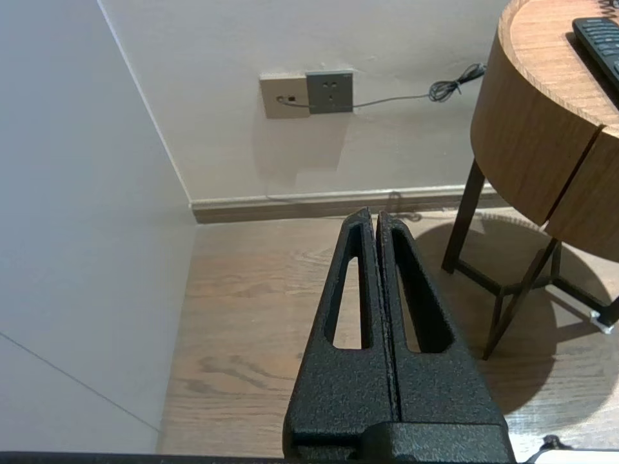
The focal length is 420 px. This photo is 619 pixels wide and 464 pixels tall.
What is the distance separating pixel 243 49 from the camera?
29.21 inches

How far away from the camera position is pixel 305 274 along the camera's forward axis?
3.258 ft

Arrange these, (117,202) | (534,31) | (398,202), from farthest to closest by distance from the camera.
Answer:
(398,202) > (117,202) > (534,31)

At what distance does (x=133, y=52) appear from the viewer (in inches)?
29.37

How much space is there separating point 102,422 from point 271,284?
442mm

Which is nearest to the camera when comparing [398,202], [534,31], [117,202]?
[534,31]

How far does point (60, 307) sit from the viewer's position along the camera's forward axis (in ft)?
1.842

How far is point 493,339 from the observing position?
0.765 metres

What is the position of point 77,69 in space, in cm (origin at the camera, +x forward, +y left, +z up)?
(61.6, 32.6, 23.0)

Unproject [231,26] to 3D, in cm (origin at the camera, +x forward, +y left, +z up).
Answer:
(70.9, 12.7, 34.2)

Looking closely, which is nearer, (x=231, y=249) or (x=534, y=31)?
(x=534, y=31)

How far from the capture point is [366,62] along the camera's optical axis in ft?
2.484

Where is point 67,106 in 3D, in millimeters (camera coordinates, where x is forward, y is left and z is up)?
(590, 326, 169)

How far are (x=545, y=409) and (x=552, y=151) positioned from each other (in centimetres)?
56.7

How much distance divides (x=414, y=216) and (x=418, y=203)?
3.5 cm

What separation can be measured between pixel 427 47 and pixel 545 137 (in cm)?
38.7

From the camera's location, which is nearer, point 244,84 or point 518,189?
point 518,189

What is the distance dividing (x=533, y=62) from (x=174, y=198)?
0.758 metres

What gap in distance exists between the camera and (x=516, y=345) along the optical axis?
83.3 centimetres

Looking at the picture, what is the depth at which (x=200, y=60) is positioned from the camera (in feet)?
2.488

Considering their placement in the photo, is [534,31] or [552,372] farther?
[552,372]

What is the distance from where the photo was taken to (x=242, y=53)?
748 mm

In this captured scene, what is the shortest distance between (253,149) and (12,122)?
49.0 centimetres
